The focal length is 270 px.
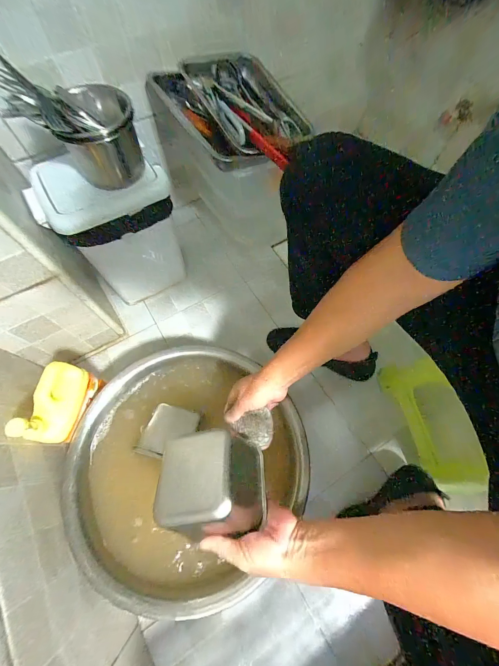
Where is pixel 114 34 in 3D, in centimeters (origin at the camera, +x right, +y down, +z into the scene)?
(-24.3, -53.6, 49.0)

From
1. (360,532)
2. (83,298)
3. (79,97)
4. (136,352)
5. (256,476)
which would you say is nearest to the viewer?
(360,532)

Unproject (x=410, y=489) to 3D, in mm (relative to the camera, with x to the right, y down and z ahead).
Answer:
(330, 320, 560)

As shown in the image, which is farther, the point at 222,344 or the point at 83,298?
the point at 222,344

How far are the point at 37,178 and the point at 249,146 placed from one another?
427 mm

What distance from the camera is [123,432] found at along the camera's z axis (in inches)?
22.83

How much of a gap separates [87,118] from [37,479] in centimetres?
66.5

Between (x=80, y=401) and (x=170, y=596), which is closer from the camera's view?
(x=170, y=596)

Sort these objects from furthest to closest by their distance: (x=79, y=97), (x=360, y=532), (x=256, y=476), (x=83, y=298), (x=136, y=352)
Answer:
(x=136, y=352) → (x=83, y=298) → (x=79, y=97) → (x=256, y=476) → (x=360, y=532)

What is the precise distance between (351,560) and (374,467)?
0.358 metres

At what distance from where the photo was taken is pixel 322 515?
57.7cm

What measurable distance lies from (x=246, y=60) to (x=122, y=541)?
3.141ft

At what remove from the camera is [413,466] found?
0.585m

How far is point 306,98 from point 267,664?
1.091 meters

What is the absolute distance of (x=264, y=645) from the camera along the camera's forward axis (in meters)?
0.516

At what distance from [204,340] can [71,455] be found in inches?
15.81

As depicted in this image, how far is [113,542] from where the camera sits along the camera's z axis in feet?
1.601

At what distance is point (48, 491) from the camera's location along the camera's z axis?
49.0 centimetres

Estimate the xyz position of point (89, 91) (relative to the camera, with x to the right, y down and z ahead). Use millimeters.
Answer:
(-282, -425, 481)

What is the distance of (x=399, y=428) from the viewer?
2.088 ft

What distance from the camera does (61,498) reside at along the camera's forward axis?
49.5 cm

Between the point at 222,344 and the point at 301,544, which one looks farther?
the point at 222,344

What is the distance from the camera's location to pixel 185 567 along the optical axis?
1.579 ft
